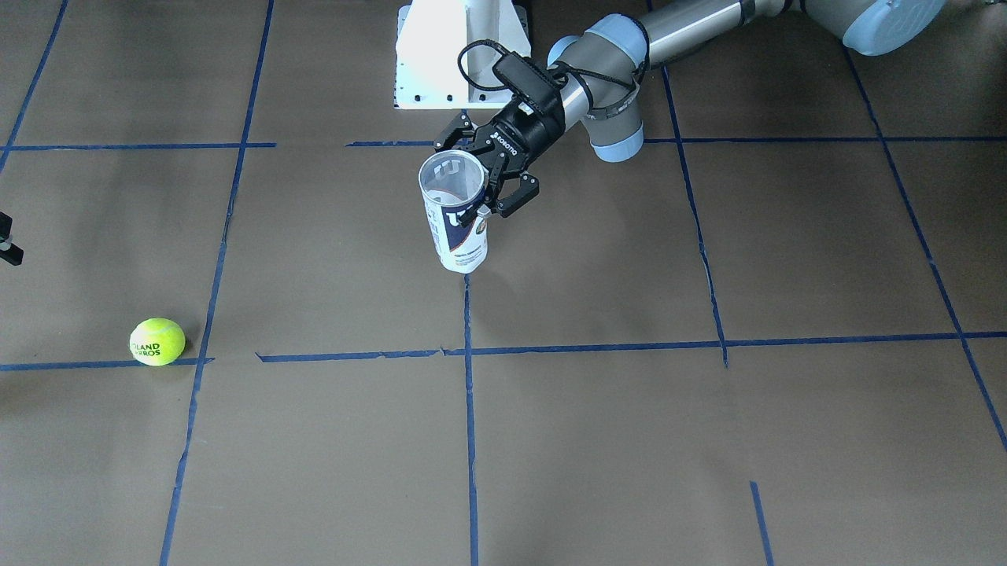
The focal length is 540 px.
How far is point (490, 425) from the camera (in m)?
0.79
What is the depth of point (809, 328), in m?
0.88
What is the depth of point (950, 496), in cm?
78.2
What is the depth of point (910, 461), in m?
0.80
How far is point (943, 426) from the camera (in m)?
0.82
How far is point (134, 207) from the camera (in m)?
0.91
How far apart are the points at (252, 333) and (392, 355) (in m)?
0.22
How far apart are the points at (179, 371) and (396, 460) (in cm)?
35.1
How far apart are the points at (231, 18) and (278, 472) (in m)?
0.90
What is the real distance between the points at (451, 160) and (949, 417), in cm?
83.3
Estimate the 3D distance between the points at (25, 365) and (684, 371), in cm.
97.7
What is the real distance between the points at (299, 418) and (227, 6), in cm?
87.2
